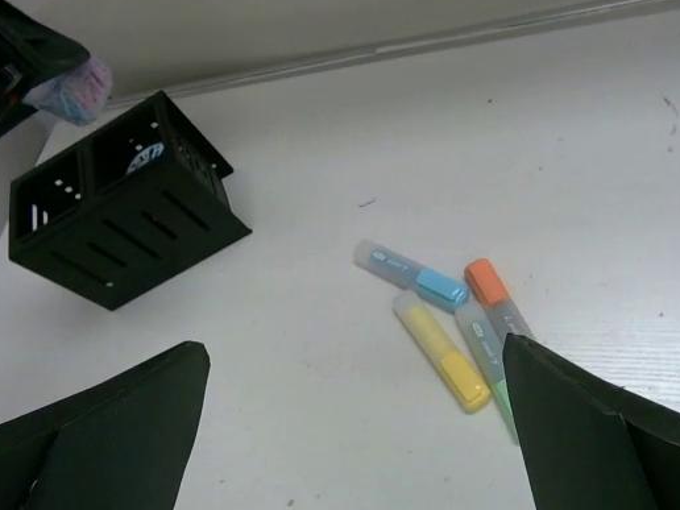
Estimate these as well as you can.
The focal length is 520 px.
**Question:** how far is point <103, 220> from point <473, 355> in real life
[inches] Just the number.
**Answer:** 13.9

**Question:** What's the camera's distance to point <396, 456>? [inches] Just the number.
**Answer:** 15.7

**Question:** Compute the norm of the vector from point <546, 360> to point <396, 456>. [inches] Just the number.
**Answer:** 12.4

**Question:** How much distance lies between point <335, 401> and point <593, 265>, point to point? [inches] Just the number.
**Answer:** 9.6

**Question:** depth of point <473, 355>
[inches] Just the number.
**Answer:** 16.2

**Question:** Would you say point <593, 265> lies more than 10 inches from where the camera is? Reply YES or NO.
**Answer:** YES

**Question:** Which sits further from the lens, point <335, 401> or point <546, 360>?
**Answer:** point <335, 401>

